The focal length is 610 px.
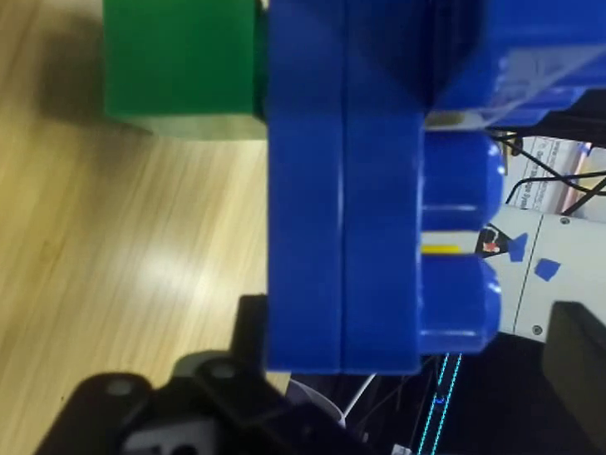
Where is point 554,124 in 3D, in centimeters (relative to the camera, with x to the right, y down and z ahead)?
(34.7, -14.2, 84.6)

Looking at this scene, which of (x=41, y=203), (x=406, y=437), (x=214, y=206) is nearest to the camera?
(x=41, y=203)

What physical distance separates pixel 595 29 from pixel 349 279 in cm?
6.7

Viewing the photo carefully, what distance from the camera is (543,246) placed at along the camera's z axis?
500 mm

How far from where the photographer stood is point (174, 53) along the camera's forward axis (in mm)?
138

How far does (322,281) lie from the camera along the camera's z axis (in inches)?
5.14

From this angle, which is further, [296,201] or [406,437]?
[406,437]

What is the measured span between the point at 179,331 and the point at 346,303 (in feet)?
0.413

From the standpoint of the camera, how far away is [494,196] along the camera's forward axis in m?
0.145

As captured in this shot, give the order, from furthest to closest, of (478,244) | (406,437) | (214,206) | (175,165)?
1. (406,437)
2. (478,244)
3. (214,206)
4. (175,165)

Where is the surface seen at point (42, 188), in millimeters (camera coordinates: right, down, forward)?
(-69, -10, 162)

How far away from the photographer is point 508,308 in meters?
0.504

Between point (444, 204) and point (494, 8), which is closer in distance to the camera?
point (494, 8)

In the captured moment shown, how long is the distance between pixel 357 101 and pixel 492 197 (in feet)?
0.139

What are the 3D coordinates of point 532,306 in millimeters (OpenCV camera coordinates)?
(187, 65, 495)

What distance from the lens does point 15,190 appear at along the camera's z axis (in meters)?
0.154

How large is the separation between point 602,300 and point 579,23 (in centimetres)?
44.4

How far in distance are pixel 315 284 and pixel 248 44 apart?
55mm

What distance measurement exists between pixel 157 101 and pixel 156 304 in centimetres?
10.2

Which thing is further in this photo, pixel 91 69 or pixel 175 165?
pixel 175 165

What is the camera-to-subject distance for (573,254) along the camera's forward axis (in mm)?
491

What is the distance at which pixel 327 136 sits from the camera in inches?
5.04

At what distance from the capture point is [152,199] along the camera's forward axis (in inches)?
8.18
